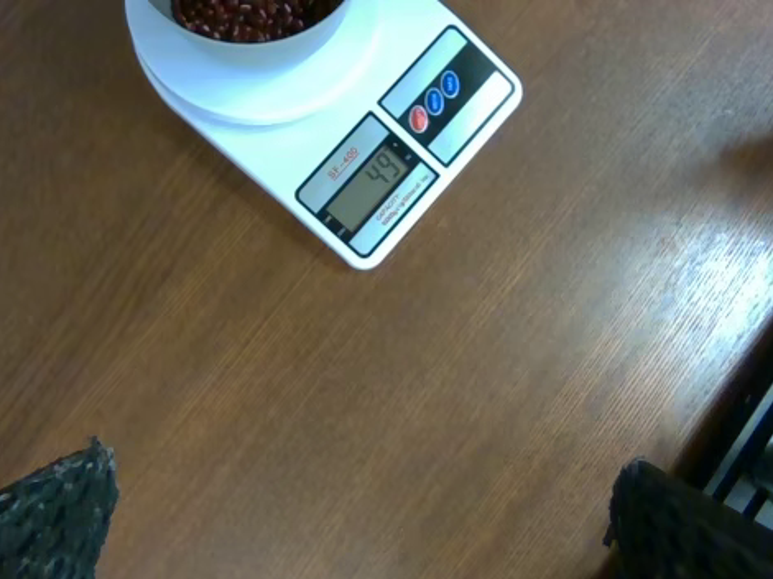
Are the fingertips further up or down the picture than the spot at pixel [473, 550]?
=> up
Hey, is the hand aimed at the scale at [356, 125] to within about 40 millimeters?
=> yes
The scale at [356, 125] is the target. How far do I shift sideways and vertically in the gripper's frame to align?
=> left by 1.0 centimeters, up by 2.5 centimeters
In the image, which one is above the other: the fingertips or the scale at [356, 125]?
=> the scale at [356, 125]
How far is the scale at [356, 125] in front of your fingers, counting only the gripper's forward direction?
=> about 24.9 centimeters
